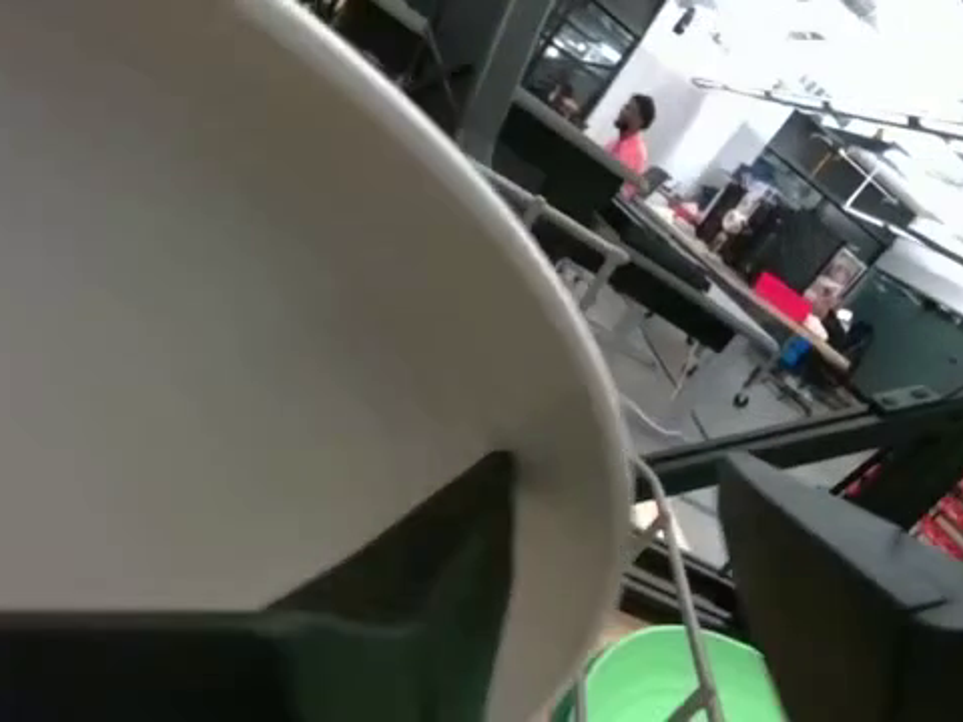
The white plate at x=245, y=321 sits 6.7 cm from the gripper's fingertips.
